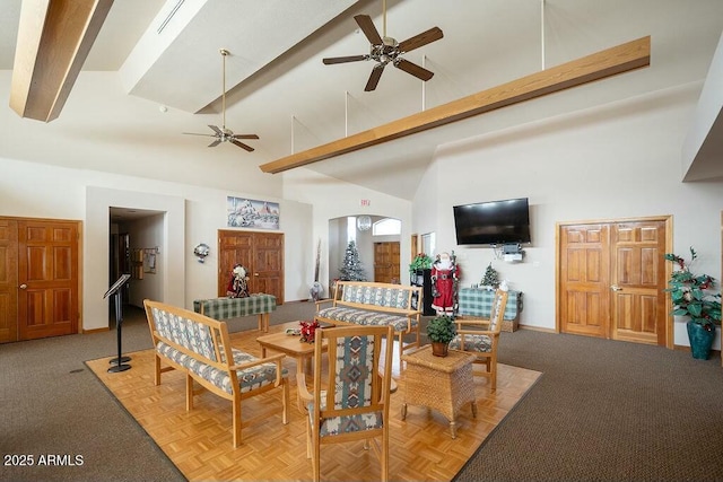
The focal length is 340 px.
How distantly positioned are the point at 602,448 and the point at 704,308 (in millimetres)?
3578

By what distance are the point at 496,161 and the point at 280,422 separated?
19.3ft

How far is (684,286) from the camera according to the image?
15.7ft

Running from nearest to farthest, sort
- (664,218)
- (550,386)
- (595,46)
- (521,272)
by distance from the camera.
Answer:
(550,386), (595,46), (664,218), (521,272)

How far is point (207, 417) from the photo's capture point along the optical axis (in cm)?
296

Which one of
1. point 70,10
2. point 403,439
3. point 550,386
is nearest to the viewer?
point 70,10

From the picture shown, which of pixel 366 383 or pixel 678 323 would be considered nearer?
pixel 366 383

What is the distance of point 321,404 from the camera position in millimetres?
2037

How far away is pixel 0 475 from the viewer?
218 centimetres

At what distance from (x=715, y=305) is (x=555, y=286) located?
197cm

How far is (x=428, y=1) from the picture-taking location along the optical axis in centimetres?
380

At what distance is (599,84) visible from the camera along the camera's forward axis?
496cm

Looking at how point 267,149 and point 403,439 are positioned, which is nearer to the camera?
point 403,439

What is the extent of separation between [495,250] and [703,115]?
3.60 meters

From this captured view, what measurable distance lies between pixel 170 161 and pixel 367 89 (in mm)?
5405

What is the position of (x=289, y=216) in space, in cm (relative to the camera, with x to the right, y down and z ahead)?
(-205, -71, 973)

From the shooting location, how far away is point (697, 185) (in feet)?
16.0

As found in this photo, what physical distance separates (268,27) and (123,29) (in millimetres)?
2246

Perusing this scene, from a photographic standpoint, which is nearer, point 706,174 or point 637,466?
point 637,466

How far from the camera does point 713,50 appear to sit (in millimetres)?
4184

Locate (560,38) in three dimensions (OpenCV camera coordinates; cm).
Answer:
(245, -248, 418)

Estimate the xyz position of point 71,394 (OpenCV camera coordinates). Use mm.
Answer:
(-2890, 1533, 3393)

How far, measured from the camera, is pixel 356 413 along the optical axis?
2.04m
